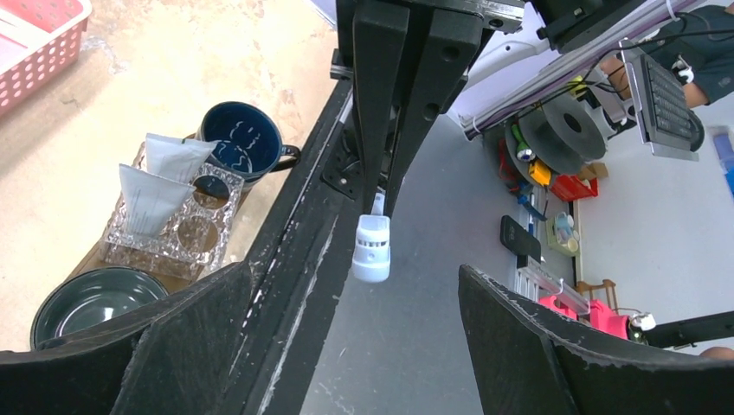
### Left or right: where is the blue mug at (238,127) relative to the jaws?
Left

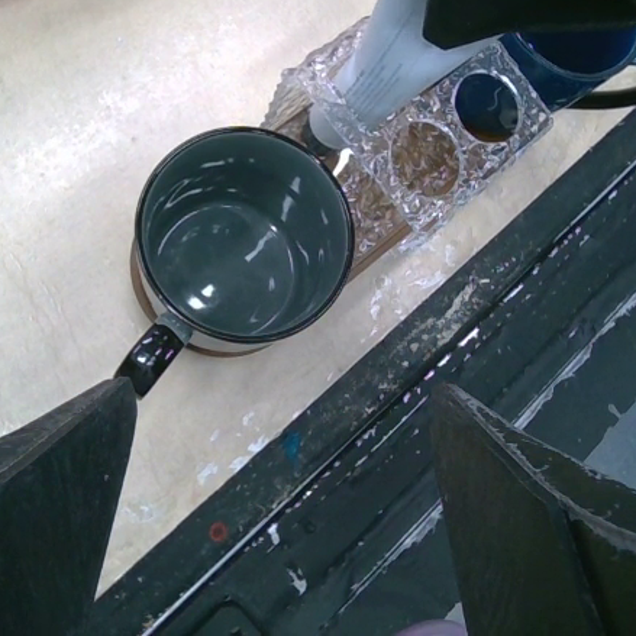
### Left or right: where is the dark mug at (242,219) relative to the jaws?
Left

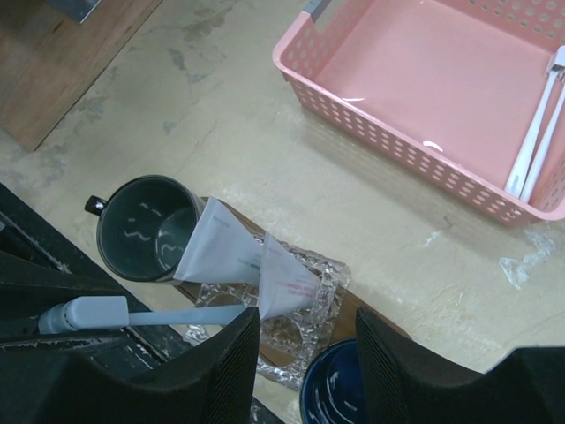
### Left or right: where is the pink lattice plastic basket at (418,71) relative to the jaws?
Right

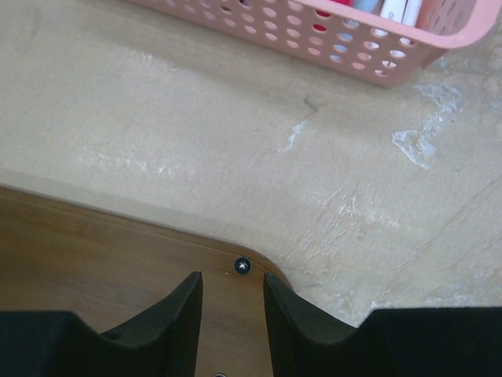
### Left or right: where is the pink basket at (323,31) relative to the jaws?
Right

